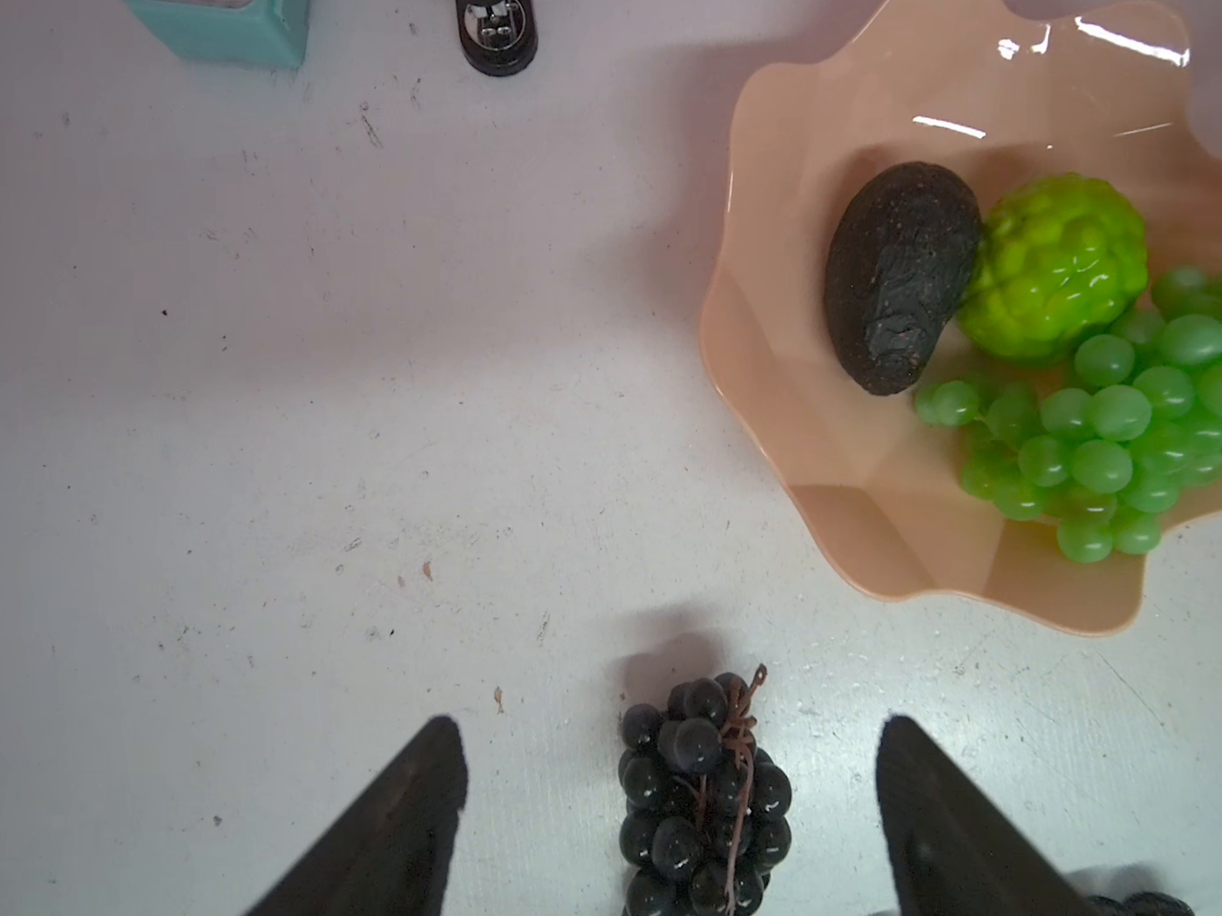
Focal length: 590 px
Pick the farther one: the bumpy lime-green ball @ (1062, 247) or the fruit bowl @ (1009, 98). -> the fruit bowl
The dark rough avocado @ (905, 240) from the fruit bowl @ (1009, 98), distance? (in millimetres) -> 103 mm
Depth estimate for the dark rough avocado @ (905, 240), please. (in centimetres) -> 23.2 cm
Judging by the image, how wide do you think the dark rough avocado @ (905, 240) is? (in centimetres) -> 5.8 cm
